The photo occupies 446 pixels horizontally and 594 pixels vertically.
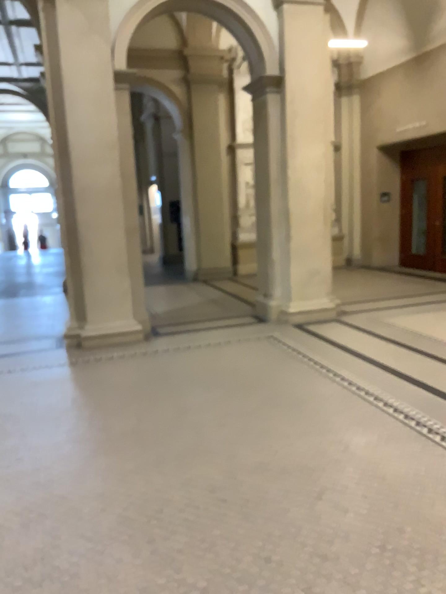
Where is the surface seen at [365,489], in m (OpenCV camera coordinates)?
(0.78, 1.09, 2.75)

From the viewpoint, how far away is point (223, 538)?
241cm

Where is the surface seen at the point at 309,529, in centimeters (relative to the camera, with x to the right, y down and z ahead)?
(42, 116, 244)

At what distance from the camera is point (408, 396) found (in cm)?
397

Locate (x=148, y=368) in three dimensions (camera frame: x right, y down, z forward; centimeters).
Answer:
(-72, 77, 495)

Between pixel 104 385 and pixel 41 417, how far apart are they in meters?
0.75

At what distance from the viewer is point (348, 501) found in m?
2.65

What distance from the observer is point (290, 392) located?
13.8 feet

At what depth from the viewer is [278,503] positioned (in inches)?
105

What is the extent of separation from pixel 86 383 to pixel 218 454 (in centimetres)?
189

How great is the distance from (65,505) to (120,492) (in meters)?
0.30

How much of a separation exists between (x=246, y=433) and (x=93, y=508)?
1.19m

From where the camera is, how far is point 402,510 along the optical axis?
8.38 feet

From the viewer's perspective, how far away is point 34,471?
3102mm

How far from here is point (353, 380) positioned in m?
4.39

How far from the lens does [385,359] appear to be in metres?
4.86

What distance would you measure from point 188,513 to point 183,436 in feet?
2.94
